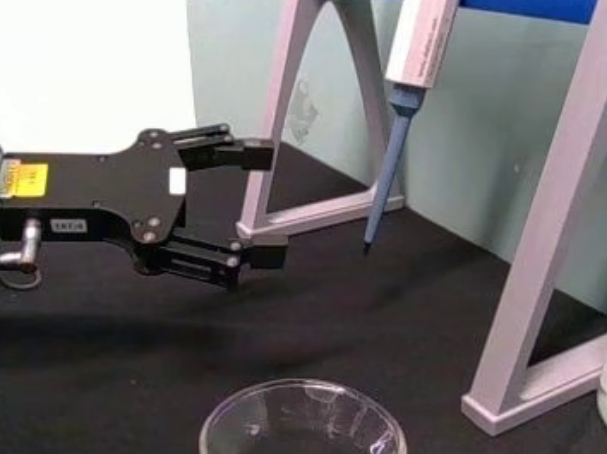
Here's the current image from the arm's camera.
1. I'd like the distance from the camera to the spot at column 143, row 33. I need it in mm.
1029 mm
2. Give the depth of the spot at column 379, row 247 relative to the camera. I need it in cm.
57.8 cm
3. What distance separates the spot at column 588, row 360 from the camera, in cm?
40.4 cm
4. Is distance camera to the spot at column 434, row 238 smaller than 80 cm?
yes
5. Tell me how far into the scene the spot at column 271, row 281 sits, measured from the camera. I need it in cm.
51.8 cm
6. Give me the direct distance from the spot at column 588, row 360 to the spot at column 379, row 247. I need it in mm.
213 mm
